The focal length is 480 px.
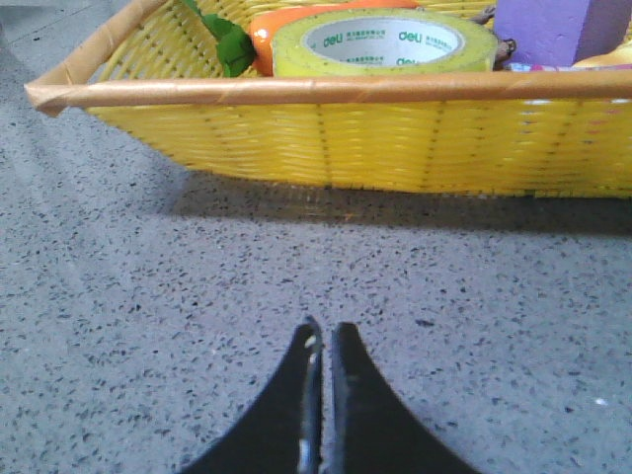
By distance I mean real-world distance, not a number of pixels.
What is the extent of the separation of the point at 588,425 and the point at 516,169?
102 mm

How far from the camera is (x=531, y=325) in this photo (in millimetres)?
171

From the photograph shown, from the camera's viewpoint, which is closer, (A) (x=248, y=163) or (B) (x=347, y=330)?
(B) (x=347, y=330)

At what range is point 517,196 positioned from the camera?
0.222 m

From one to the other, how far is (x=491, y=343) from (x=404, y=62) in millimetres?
179

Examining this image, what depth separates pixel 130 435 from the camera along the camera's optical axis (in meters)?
0.145

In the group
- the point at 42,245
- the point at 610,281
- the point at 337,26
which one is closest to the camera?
the point at 610,281

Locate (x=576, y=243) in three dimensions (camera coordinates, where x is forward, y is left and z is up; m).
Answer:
(0.203, -0.107, -0.007)

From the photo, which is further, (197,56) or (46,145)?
(197,56)

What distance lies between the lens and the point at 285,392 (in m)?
0.083

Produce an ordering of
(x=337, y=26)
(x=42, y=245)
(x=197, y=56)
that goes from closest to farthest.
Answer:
(x=42, y=245), (x=337, y=26), (x=197, y=56)

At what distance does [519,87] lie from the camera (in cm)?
16.3

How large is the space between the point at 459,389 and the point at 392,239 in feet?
0.244

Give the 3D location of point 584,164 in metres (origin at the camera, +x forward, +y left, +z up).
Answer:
(0.195, -0.106, 0.025)

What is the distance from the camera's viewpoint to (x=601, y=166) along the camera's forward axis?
19.5cm

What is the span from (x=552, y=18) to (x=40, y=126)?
325 mm

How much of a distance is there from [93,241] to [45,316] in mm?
44

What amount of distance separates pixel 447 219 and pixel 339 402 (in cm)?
15.2

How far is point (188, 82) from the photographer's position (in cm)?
18.1

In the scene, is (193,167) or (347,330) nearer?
(347,330)

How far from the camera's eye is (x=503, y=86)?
0.536 ft

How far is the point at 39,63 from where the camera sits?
41.2 cm

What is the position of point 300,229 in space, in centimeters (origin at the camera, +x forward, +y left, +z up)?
(21.8, 0.9, -0.1)
